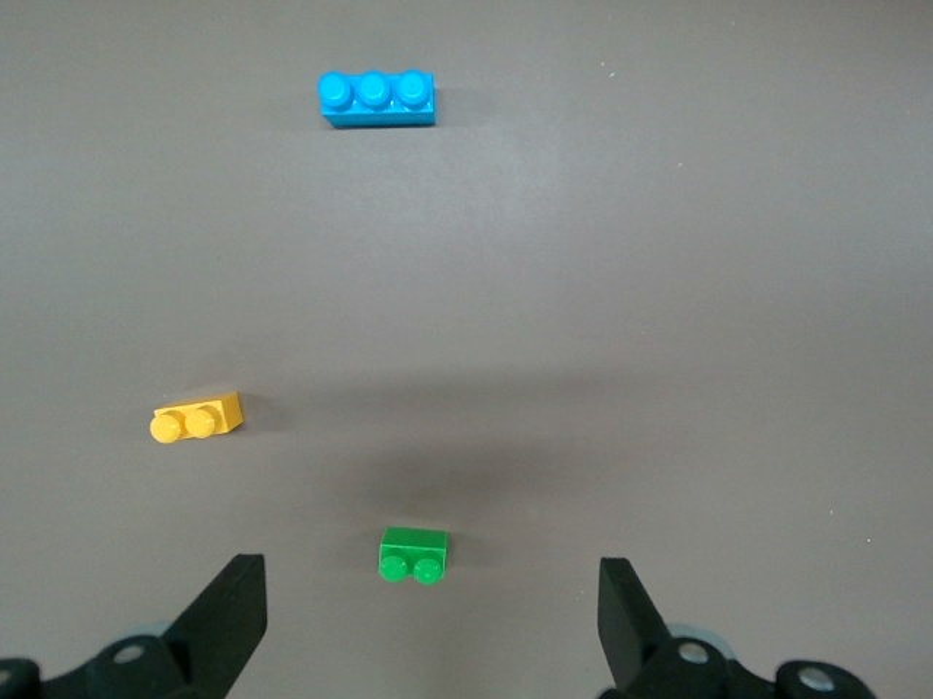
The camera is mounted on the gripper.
<question>After rotating the frame by 180°, which direction from the yellow block at x=209, y=415, left or right, would you look to find the blue brick at x=373, y=98?</question>
<answer>left</answer>
<question>Which side of the frame, left or right, would you cut away to lose the yellow block at x=209, y=415 while keeping the green brick at x=410, y=552?</question>
<answer>left</answer>
